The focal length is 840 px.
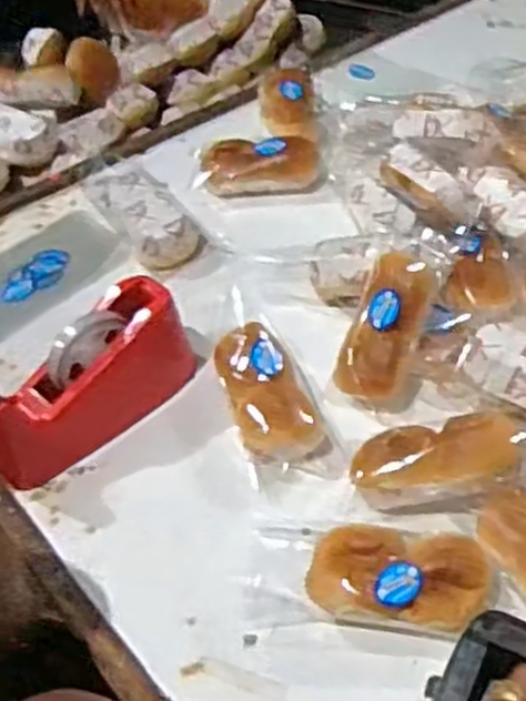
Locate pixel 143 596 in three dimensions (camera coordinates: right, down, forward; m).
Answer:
(-0.092, 0.198, 0.706)

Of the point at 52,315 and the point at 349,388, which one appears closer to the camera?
the point at 349,388

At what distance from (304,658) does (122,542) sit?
0.183 m

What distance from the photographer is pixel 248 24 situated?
49.09 inches

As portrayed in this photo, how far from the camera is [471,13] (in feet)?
4.256

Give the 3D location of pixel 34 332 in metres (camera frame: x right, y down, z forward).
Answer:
(-0.231, -0.020, 0.920)

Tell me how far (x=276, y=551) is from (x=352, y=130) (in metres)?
0.558

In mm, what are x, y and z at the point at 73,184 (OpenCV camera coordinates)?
(-222, -201, 1053)

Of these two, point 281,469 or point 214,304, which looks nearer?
point 281,469

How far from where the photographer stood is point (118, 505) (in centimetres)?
75.4

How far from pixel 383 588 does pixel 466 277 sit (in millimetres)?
359

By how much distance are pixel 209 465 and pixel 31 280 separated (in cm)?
33.8

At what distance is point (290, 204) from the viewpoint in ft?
3.347

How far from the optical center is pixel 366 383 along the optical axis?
775 millimetres

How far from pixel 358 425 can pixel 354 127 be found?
1.415 feet

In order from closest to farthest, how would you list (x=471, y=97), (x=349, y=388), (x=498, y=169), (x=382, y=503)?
(x=382, y=503) < (x=349, y=388) < (x=498, y=169) < (x=471, y=97)

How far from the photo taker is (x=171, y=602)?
2.293 ft

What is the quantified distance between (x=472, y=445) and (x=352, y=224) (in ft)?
1.224

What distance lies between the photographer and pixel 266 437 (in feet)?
2.509

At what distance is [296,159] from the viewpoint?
1.018 m

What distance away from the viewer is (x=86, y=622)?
2.264ft

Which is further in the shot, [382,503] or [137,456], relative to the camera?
[137,456]

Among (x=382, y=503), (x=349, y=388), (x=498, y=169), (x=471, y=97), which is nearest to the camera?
(x=382, y=503)
